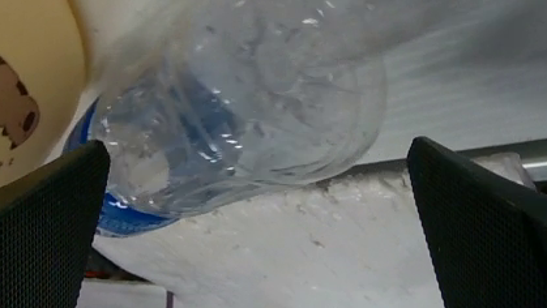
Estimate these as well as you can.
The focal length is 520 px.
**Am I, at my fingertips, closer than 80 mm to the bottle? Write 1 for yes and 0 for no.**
1

